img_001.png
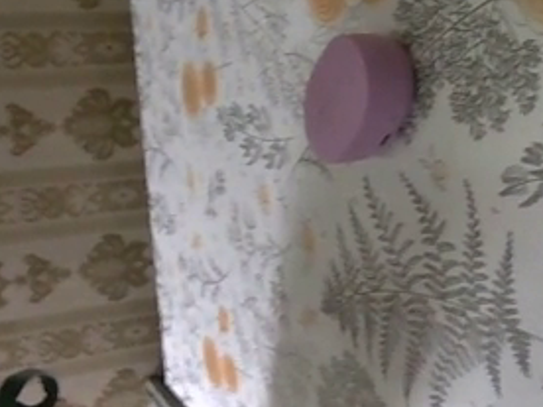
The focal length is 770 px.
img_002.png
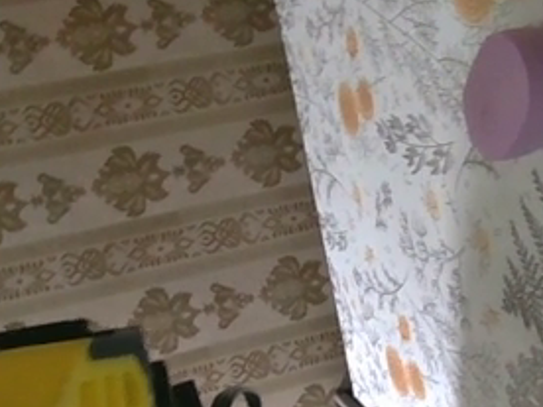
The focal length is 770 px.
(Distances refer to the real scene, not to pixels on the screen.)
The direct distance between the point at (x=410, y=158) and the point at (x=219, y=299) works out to 367 mm.
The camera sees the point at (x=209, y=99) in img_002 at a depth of 767 mm.
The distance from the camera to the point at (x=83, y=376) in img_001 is 779 mm.
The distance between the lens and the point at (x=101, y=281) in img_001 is 775 mm.
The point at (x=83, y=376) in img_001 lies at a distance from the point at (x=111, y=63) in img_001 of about 310 mm.
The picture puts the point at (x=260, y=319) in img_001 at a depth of 478 mm.
